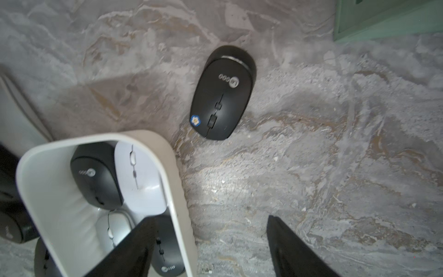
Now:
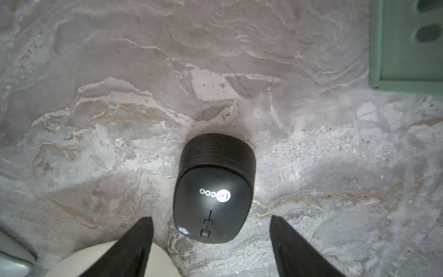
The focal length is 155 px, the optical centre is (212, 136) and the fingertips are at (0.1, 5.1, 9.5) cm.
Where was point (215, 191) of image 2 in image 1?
[230, 77]
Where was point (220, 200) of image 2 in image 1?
[231, 85]
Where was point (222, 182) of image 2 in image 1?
[235, 70]
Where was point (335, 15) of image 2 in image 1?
out of view
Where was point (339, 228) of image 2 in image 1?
[303, 149]
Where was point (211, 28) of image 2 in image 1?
out of view
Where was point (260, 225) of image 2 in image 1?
[249, 137]
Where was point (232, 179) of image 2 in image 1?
[242, 71]
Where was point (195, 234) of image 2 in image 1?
[204, 123]
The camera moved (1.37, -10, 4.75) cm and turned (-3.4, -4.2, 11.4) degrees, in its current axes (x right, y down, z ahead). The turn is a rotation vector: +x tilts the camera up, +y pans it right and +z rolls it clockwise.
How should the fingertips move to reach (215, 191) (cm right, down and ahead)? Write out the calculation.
In image 1: (230, 77)
Lens distortion: small, but non-square pixels can throw off triangulation
Estimated depth ≈ 10.2 cm
Right of the camera ≈ 0.2 cm
Down from the camera ≈ 3.4 cm
Offset = (right, down, depth) - fingertips = (0.2, 3.4, 10.2) - (0.1, 5.1, 9.5) = (0.1, -1.7, 0.7) cm
Between the fingers? maybe
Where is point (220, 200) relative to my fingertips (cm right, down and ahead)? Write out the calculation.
In image 1: (231, 85)
Lens distortion: small
With the camera's turn undone = (231, 85) rotated by (3.4, 4.2, -11.4) degrees = (231, 70)
Shift in y = 70 - 200 = -130 px
Pixels from centre = 70 - 136 = -66 px
Depth = (focal length * move down - pixels from centre * move ahead) / shift = (155 * (-10) - (-66) * 4.75) / (-130) = (-1550 - (-313.5)) / (-130) = -1236.5 / (-130) = 9.5 cm
Right of the camera ≈ 0.5 cm
Down from the camera ≈ 3.6 cm
Offset = (right, down, depth) - fingertips = (0.5, 3.6, 9.5) - (0.1, 5.1, 9.5) = (0.4, -1.5, 0.0) cm
Between the fingers? maybe
